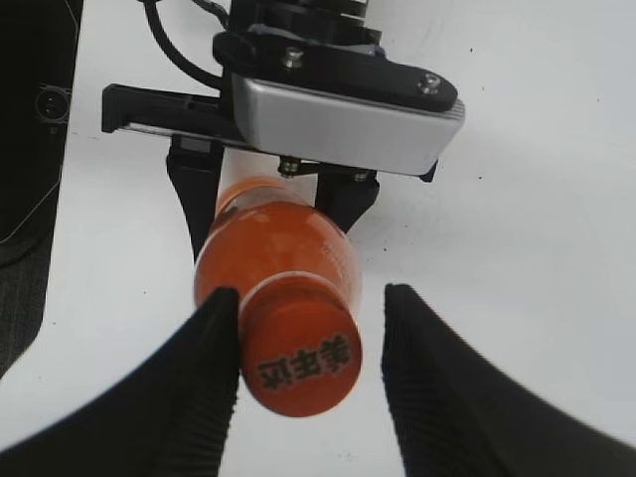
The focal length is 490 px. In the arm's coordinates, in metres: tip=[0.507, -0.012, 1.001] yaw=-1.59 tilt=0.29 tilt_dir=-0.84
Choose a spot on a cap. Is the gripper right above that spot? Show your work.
Cap: pixel (300, 359)
Going straight down, the gripper lands at: (315, 322)
Gap right in the image ≈ -0.006 m
Gap up in the image ≈ -0.004 m
Image right, in the arm's axes = (cos(yaw), sin(yaw)) = (cos(-1.59), sin(-1.59)) = (-0.019, -1.000)
Image up, in the arm's axes = (-sin(yaw), cos(yaw)) = (1.000, -0.019)
Move = gap right * image right + gap up * image up = -0.006 * (-0.019, -1.000) + (-0.004) * (1.000, -0.019) = (-0.004, 0.006) m
New position = tip + move = (0.507, -0.012) + (-0.004, 0.006) = (0.503, -0.006) m
Length of the move = sqrt((-0.004)^2 + 0.006^2) = 0.007 m
Lined up (within 0.02 m)? 0.007 < 0.02, so yes
